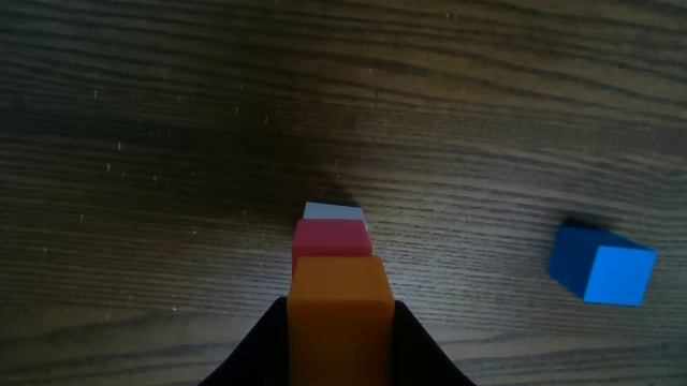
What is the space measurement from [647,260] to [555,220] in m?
0.04

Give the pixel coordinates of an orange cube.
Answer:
(340, 306)

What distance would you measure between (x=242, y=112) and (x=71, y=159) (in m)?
0.08

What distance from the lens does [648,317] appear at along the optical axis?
0.592 feet

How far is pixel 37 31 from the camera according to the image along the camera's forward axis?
0.14 m

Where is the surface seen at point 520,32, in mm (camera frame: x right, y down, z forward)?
(79, -70, 149)

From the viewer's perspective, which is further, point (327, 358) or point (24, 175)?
point (24, 175)

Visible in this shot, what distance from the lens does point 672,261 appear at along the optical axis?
0.17m

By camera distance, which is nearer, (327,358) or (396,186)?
(327,358)

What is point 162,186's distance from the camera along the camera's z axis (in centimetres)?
15.7

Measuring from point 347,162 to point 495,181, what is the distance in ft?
0.23

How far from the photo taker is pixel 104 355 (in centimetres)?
17.5

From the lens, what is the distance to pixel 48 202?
157 millimetres

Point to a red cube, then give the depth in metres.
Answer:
[330,238], 0.111 metres

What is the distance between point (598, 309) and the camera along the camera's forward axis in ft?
0.58

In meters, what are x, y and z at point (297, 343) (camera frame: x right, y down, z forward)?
(-0.009, 0.036, 0.082)

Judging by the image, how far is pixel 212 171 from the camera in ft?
0.51

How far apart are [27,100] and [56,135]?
0.02 meters

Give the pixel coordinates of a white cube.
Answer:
(334, 212)

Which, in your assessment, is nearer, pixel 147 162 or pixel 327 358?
pixel 327 358

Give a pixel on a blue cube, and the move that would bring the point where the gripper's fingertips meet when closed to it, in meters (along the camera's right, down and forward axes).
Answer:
[601, 266], offset (0.111, -0.005, 0.047)
